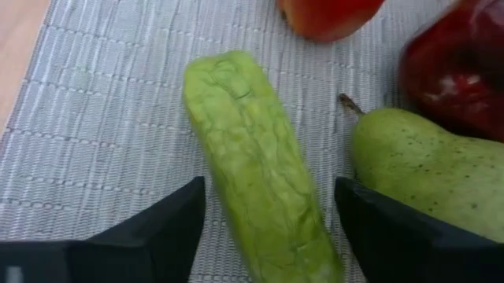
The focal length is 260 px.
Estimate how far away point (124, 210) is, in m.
0.115
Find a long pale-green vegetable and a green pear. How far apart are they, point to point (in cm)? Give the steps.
Long pale-green vegetable: pixel (256, 181), depth ≈ 9.3 cm
Green pear: pixel (425, 177), depth ≈ 9.2 cm
Gap in the image plane ≈ 6.1 cm
Depth gap = 9.3 - 9.2 = 0.1 cm
Distance = √(gap in the image plane² + depth gap²) = √(6.1² + 0.1²) = 6.1 cm
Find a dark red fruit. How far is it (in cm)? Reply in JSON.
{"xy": [465, 67], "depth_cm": 11.2}
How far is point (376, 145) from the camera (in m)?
0.115
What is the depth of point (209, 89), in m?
0.101
